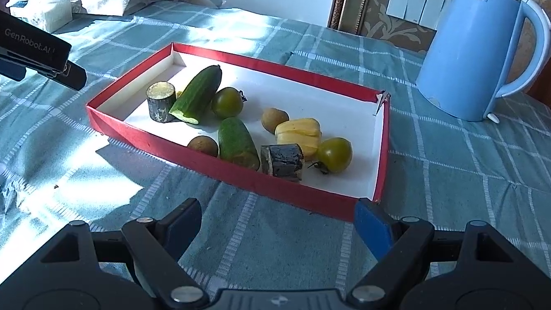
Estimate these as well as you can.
Operator: To tow the blue kettle farther from the green tomato near <229, 101>, which way should the robot drag it, left or right?
Robot: right
Operator: If tape were laid horizontally from the left edge of the picture, which would it reach only using more tape, the blue kettle or the green tomato near <229, 101>?
Robot: the blue kettle
